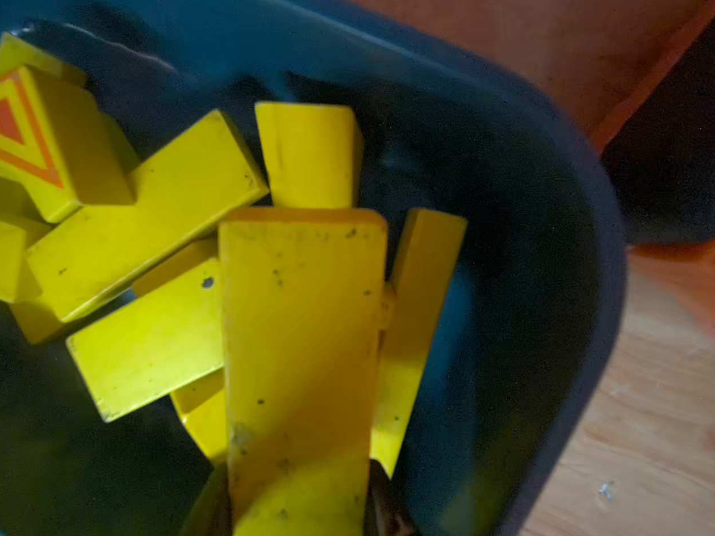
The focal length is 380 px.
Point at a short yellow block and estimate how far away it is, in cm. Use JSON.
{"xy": [199, 177], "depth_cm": 12.9}
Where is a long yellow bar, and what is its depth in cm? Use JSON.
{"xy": [146, 350], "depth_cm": 12.4}
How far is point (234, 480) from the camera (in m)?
0.080
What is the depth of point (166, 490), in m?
0.146
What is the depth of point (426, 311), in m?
0.120
